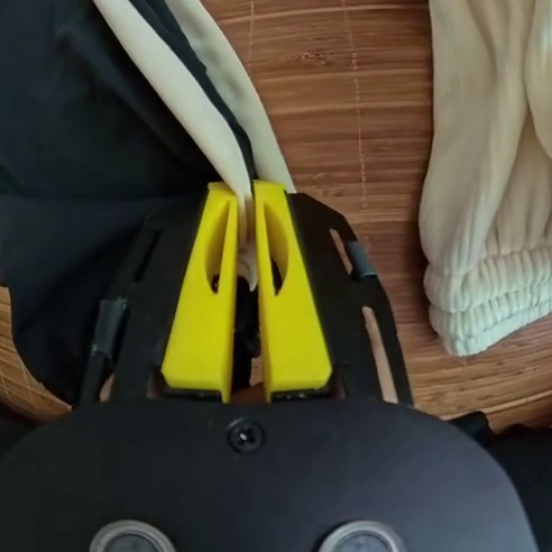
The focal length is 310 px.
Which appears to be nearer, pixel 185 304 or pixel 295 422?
pixel 295 422

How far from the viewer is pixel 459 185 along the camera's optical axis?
13.6 cm

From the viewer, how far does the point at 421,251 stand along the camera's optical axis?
0.593 ft

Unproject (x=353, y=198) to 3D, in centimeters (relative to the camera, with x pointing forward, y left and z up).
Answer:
(18.1, -4.7, 4.5)

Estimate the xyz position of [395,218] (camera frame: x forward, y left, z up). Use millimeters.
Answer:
(180, -72, 32)

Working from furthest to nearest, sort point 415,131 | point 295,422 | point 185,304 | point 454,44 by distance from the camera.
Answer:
point 415,131 → point 454,44 → point 185,304 → point 295,422

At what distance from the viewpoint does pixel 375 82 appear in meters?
0.16

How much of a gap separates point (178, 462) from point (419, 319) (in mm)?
175

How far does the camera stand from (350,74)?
16.5 centimetres

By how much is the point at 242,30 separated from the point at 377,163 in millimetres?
130

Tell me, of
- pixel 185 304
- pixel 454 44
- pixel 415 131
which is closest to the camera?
pixel 185 304

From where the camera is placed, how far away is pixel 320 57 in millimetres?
165

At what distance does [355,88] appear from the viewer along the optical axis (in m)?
0.17

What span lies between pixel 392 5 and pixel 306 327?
0.21m

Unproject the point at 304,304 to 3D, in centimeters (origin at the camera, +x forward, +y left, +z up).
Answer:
(7.9, -0.7, -0.7)

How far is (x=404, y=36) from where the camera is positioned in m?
0.15

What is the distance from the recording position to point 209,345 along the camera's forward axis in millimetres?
70

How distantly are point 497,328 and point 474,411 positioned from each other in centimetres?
8.0

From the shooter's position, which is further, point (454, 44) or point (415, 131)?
point (415, 131)

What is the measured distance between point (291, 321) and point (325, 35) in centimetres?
18.7

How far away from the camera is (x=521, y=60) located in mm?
96

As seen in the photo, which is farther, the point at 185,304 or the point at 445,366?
the point at 445,366
